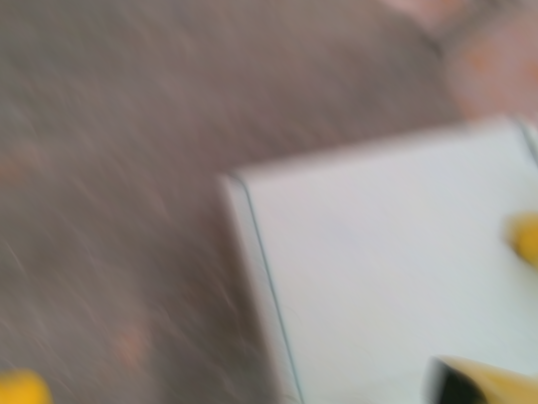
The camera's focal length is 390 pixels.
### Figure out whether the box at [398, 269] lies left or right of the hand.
right

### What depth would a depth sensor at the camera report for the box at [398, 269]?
171 millimetres

